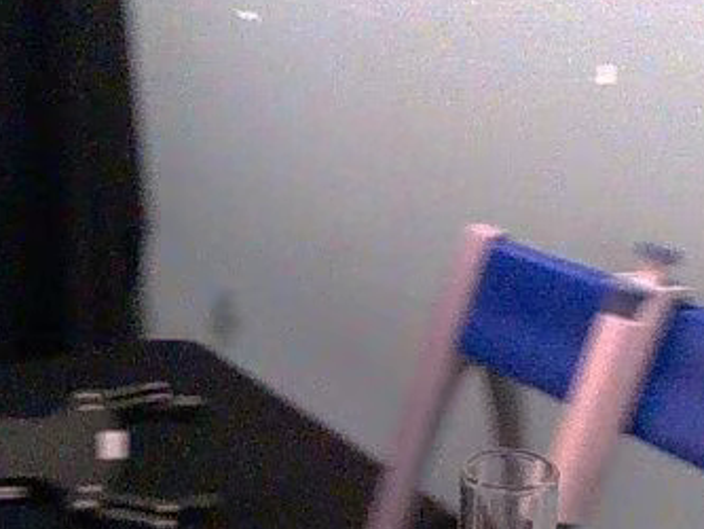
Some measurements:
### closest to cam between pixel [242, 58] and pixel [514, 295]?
pixel [514, 295]

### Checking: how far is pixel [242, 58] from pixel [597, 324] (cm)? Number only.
56.6

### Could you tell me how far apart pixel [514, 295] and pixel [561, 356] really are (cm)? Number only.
4.7

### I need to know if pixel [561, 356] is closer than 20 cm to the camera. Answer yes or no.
no

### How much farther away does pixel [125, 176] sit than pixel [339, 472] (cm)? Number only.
35.2

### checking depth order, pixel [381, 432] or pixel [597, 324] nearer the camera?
pixel [597, 324]

